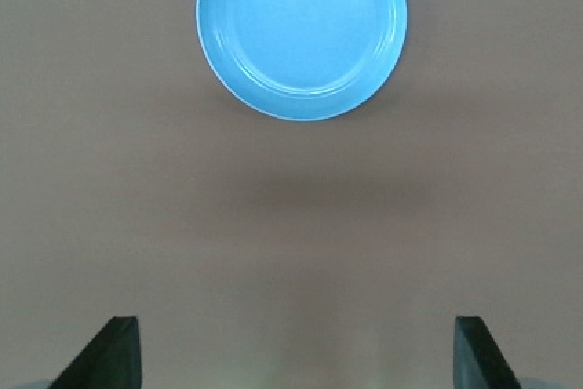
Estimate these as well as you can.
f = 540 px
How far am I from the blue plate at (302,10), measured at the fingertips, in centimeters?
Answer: 39.2 cm
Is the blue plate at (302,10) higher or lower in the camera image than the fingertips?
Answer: higher
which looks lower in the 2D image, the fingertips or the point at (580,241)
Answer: the fingertips
